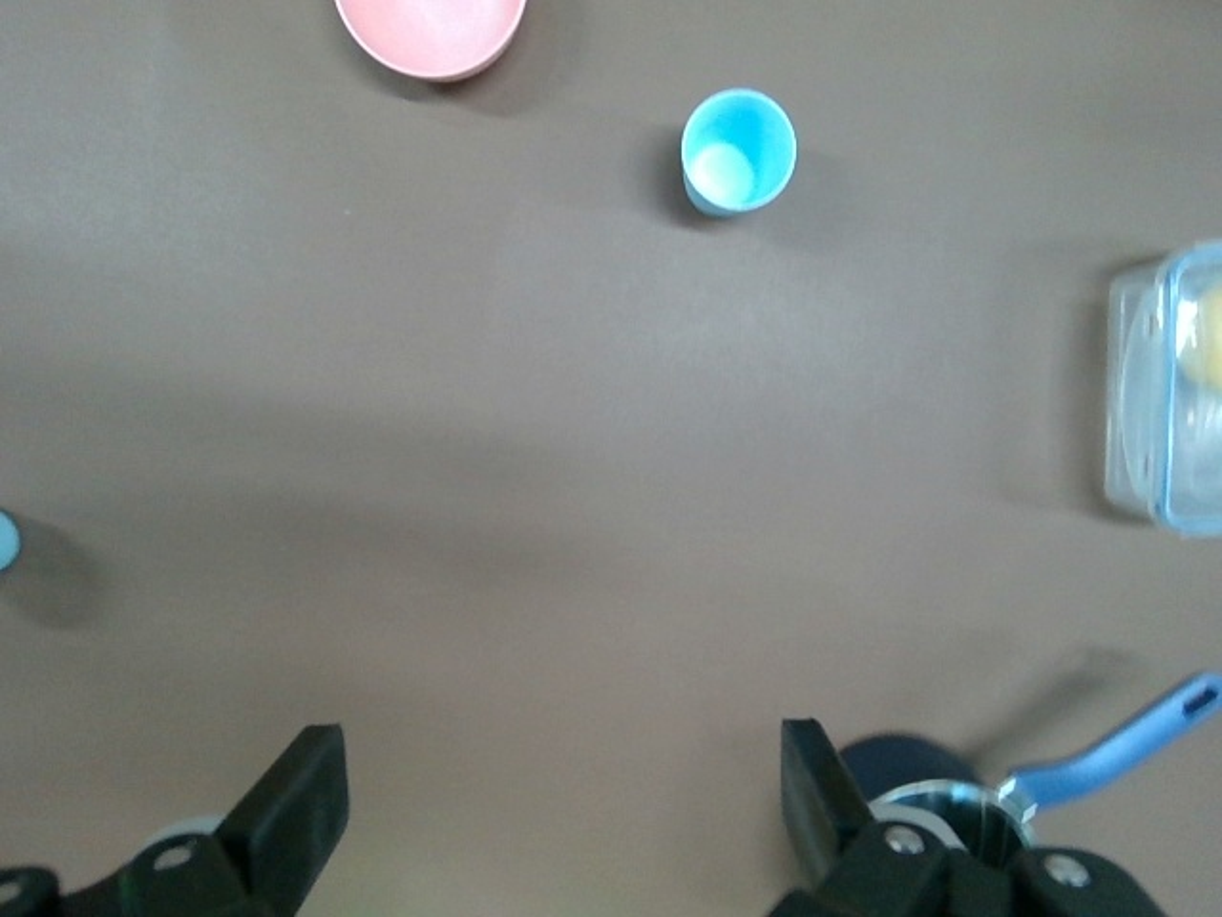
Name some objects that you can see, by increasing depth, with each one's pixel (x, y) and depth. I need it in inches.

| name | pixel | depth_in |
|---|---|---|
| light blue object | [1180, 694] | 20.7 |
| clear plastic container | [1163, 442] | 20.9 |
| light blue object | [737, 146] | 21.5 |
| light blue object | [10, 539] | 23.5 |

